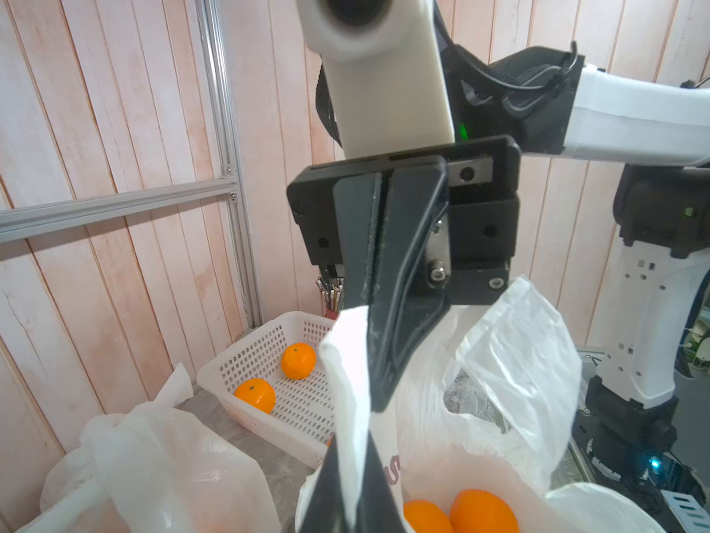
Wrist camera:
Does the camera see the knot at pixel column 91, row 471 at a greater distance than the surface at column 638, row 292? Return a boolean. False
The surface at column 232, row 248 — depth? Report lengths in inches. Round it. 30 in.
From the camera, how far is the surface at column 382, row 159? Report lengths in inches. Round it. 5 in.
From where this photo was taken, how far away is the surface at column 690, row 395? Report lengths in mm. 565 mm.
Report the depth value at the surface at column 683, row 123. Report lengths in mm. 243 mm.
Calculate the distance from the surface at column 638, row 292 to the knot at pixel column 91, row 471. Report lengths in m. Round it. 0.60 m.
